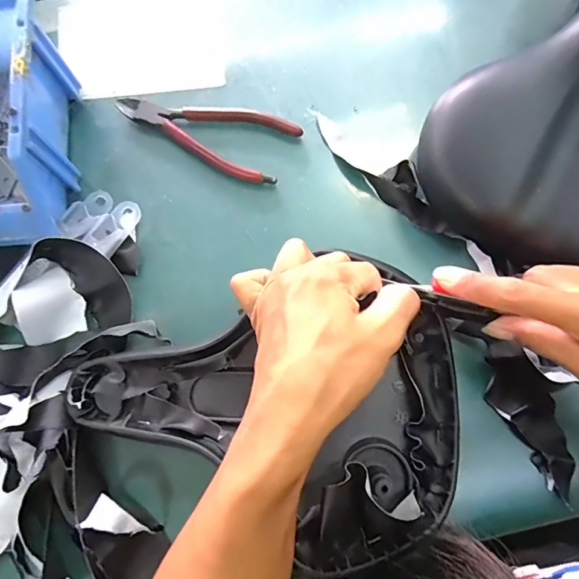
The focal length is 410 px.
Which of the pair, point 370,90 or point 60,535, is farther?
point 370,90

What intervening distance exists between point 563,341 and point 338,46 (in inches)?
12.56

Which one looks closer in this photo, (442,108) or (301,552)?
(301,552)

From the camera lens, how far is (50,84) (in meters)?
0.34

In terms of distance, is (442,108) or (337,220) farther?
(337,220)

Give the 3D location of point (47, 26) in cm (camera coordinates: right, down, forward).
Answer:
(-23.1, -25.1, 39.1)

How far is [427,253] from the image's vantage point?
33.2cm

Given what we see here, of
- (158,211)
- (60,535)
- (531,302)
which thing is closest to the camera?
(531,302)

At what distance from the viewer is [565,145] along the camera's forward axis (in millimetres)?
279

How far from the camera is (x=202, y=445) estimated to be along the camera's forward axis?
245 mm

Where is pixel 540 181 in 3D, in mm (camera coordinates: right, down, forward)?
(175, -75, 285)

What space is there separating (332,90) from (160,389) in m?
0.29

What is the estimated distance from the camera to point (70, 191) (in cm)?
34.2

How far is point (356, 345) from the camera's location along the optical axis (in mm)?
184

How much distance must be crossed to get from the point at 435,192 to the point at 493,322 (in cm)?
11.4

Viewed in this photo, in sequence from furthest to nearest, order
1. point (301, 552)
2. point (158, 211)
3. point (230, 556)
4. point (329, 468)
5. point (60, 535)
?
point (158, 211)
point (60, 535)
point (329, 468)
point (301, 552)
point (230, 556)

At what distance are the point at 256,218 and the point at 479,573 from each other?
0.874ft

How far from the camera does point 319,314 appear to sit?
0.624 ft

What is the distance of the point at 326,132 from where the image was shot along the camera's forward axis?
1.167ft

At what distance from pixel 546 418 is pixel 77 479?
32.9cm

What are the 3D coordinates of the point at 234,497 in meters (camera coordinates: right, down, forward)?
(-0.024, 0.090, 0.177)

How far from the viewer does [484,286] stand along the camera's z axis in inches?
8.62

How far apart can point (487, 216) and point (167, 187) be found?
25.2cm
